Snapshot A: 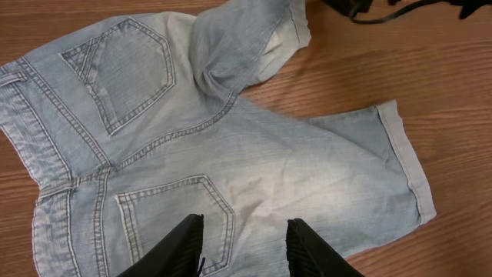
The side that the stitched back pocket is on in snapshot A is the left.
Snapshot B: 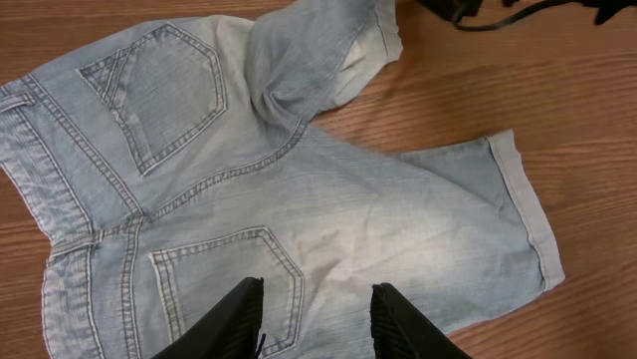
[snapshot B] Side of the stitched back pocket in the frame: left.
